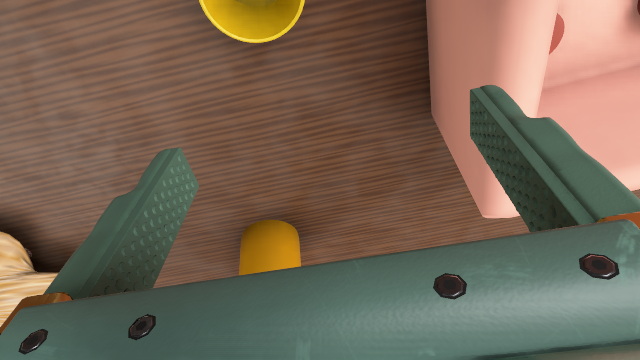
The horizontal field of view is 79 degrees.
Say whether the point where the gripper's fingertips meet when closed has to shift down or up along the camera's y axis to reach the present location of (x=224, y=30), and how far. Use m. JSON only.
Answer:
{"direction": "up", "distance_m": 0.088}

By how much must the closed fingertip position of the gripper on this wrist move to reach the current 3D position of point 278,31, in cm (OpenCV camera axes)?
(-3.1, -9.0, 12.4)

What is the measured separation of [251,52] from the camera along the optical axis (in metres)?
0.346

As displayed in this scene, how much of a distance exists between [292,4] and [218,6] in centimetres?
5.3

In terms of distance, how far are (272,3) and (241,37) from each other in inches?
2.16

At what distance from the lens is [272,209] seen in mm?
501

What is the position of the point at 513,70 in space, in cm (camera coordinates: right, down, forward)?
(10.5, -5.9, 21.0)

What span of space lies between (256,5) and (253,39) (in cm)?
5.1

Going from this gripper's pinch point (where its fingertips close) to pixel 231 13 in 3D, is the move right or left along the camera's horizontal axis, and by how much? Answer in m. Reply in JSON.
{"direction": "left", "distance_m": 0.067}

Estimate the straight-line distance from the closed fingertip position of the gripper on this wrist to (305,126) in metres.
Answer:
0.262

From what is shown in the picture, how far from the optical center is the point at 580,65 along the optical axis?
0.353 metres

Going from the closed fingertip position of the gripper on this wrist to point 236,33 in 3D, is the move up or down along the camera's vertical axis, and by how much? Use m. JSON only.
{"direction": "up", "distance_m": 0.088}

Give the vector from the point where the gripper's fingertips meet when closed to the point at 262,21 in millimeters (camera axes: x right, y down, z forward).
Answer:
(-45, -104, 140)

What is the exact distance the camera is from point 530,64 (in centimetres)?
20.7

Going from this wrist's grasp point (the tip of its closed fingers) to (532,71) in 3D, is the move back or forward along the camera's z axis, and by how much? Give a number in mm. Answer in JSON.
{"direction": "forward", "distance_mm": 58}

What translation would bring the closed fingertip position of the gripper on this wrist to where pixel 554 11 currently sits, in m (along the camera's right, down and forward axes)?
(0.115, -0.068, 0.041)

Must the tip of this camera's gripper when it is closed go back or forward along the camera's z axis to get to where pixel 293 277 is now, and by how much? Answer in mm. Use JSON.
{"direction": "back", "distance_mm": 86}

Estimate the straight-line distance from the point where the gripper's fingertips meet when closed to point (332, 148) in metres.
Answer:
0.285

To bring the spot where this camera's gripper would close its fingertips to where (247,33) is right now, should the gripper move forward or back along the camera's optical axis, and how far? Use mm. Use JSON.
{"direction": "forward", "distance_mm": 127}

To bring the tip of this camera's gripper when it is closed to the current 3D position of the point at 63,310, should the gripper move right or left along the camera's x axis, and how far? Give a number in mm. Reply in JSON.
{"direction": "left", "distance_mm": 49}
